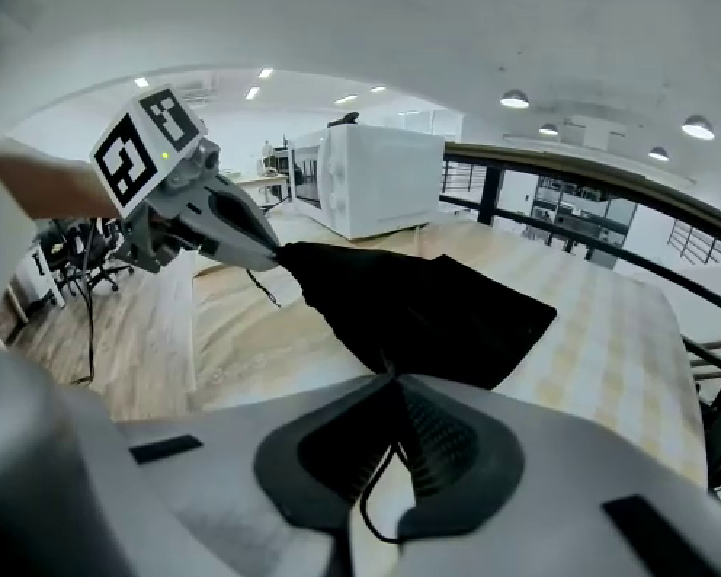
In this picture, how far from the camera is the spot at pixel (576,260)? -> 39.7 centimeters.
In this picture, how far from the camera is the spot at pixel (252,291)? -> 34.9 centimeters.
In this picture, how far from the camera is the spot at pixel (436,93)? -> 285.9 centimeters.
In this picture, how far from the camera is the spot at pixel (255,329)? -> 27.9 centimeters.
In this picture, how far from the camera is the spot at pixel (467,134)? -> 400.5 centimeters.
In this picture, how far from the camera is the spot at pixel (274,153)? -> 213.0 centimeters.
